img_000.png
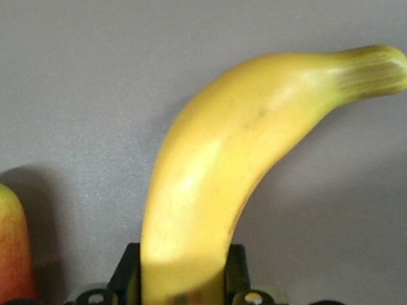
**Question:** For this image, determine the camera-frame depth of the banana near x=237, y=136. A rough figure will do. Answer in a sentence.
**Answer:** The z-distance from the camera to the banana near x=237, y=136 is 13 centimeters.

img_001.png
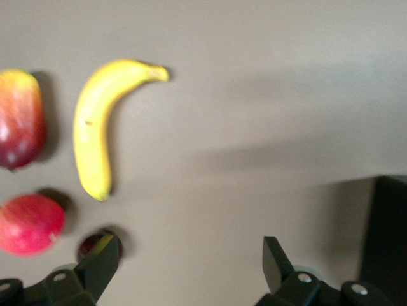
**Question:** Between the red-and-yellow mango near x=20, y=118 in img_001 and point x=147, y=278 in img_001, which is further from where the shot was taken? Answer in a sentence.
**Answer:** Comparing the red-and-yellow mango near x=20, y=118 in img_001 and point x=147, y=278 in img_001, the more distant object is point x=147, y=278 in img_001.

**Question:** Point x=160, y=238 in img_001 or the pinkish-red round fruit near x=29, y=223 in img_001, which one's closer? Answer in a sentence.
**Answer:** Weighing the pinkish-red round fruit near x=29, y=223 in img_001 against point x=160, y=238 in img_001 for camera distance, the nearer is the pinkish-red round fruit near x=29, y=223 in img_001.

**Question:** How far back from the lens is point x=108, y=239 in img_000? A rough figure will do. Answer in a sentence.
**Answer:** The distance from the camera to point x=108, y=239 in img_000 comes out to 20 centimeters.

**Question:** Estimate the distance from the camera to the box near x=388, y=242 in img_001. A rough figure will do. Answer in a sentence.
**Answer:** The box near x=388, y=242 in img_001 has a depth from the camera of 31 centimeters.

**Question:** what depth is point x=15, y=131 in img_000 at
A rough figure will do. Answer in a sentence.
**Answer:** The camera is separated from point x=15, y=131 in img_000 by 21 centimeters.

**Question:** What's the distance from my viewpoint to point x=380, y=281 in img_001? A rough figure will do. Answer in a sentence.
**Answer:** Along the camera's viewing axis, point x=380, y=281 in img_001 is 32 centimeters out.

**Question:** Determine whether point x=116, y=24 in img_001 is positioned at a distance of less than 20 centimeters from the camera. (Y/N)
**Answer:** N

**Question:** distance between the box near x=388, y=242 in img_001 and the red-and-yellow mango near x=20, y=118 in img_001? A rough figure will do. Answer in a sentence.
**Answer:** The Euclidean distance from the box near x=388, y=242 in img_001 to the red-and-yellow mango near x=20, y=118 in img_001 measures 47 centimeters.

